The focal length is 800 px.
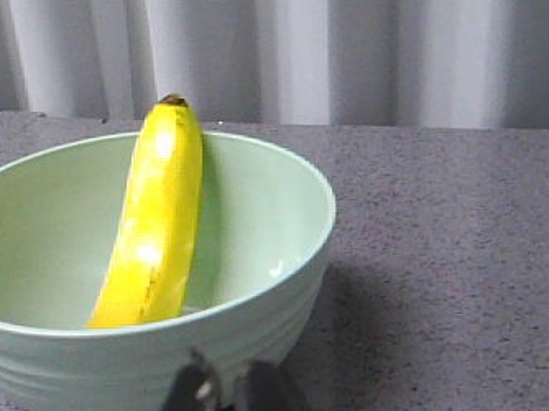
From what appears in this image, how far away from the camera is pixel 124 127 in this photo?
738 mm

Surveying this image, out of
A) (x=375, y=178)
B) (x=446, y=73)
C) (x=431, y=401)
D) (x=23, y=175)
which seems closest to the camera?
(x=431, y=401)

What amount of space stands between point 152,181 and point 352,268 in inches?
5.76

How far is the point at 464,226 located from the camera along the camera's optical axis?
544mm

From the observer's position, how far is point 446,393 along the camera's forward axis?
1.310 ft

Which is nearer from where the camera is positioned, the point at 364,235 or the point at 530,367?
the point at 530,367

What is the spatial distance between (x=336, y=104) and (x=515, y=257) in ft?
0.840

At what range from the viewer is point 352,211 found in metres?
0.568

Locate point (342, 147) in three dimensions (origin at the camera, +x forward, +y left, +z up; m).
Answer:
(0.672, -0.056, 0.048)

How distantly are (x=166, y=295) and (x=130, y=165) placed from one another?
9.3 cm

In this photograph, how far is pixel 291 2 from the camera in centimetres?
68.5

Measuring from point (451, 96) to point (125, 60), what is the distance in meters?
0.300

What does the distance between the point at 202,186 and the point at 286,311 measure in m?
0.146

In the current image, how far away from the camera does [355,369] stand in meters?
0.418

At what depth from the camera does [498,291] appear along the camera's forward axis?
0.474 meters

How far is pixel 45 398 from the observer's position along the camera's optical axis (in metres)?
0.321

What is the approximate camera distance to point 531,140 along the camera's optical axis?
0.660 m

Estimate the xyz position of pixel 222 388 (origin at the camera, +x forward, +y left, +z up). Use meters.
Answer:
(0.103, 0.007, -0.023)

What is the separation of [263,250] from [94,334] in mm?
165

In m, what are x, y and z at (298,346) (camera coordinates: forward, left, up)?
(0.437, -0.013, -0.076)

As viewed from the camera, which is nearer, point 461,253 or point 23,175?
point 23,175

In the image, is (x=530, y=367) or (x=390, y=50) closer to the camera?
(x=530, y=367)

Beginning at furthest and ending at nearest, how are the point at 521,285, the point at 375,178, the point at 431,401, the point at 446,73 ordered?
the point at 446,73 > the point at 375,178 > the point at 521,285 > the point at 431,401
